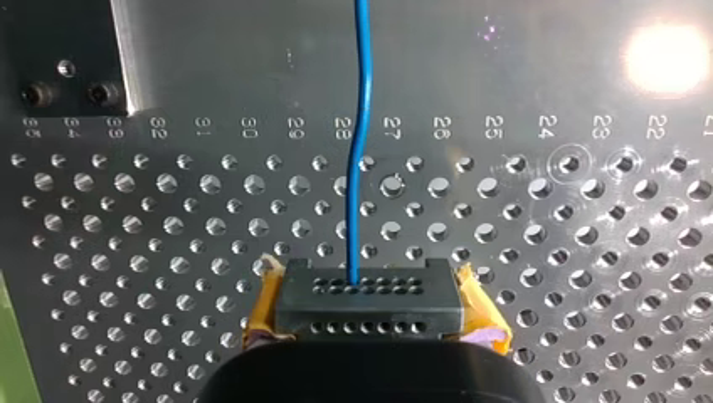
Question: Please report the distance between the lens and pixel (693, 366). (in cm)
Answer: about 22.4 cm

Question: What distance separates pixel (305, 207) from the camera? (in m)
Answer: about 0.221 m

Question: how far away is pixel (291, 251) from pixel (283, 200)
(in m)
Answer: about 0.024 m

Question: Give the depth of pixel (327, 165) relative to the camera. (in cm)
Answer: about 21.3 cm

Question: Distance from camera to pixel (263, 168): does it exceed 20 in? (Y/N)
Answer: N

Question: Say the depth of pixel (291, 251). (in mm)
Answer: about 229 mm

